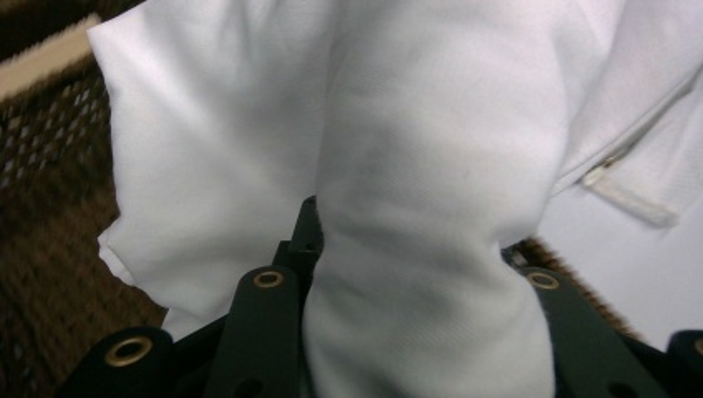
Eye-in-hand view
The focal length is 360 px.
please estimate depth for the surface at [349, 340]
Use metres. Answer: It's roughly 0.063 m from the lens.
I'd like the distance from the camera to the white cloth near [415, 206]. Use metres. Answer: Maybe 0.061 m.
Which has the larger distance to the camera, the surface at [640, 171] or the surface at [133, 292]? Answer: That would be the surface at [640, 171].
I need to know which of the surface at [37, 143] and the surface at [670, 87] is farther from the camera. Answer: It's the surface at [670, 87].
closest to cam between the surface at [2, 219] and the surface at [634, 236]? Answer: It looks like the surface at [2, 219] is nearer.
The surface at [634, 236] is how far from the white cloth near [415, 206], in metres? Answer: I get 0.333 m.
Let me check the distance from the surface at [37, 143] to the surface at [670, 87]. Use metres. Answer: Just about 0.527 m.
